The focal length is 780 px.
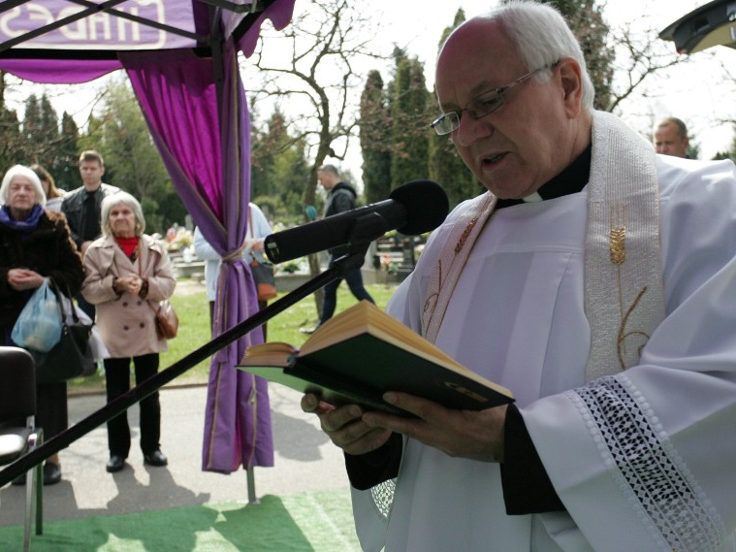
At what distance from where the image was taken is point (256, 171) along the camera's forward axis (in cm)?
3804

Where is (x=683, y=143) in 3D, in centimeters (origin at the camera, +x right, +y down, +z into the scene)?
(213, -90, 528)

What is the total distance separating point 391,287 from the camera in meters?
16.1

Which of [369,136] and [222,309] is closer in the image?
[222,309]

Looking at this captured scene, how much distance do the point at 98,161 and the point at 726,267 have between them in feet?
19.5

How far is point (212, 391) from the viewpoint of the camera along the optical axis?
448 centimetres

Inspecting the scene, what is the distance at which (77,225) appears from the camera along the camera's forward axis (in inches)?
258

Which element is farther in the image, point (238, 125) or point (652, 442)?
point (238, 125)

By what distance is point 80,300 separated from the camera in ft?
23.6

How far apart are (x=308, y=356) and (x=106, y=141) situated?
1574 inches

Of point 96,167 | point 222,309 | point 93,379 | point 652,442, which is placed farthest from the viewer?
point 93,379

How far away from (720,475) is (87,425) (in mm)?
1112

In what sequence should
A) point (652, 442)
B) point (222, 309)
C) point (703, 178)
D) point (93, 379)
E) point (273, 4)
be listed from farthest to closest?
point (93, 379), point (222, 309), point (273, 4), point (703, 178), point (652, 442)

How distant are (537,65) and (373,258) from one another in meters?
16.9

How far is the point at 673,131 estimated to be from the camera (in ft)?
17.2

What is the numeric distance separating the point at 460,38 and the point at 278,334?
29.8ft

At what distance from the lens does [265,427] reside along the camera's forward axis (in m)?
4.52

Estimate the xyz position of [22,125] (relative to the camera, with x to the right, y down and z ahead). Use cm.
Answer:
(-576, -251, 1318)

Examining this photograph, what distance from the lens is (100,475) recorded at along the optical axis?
5074 mm

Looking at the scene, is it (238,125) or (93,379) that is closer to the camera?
(238,125)

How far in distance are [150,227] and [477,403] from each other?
4351 cm

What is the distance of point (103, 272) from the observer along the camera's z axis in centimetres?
520

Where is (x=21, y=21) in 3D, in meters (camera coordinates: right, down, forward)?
(-1.97, -1.45, 4.50)
